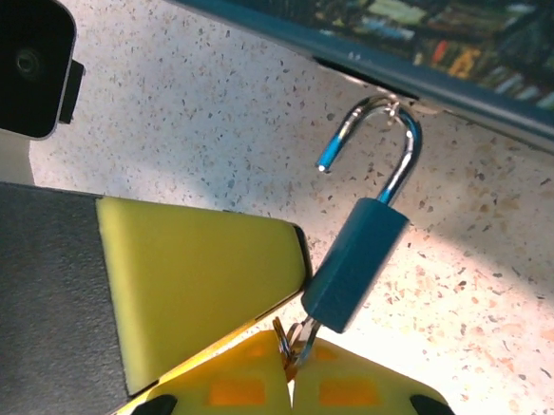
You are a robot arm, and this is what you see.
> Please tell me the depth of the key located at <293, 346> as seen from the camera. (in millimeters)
about 81 mm
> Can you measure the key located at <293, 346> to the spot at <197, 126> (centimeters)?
about 14.9 cm
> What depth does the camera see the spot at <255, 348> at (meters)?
about 0.081 m
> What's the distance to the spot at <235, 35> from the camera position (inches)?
about 7.1 in
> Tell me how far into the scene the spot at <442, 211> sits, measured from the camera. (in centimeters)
about 11.9 cm
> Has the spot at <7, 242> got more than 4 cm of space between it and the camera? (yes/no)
yes
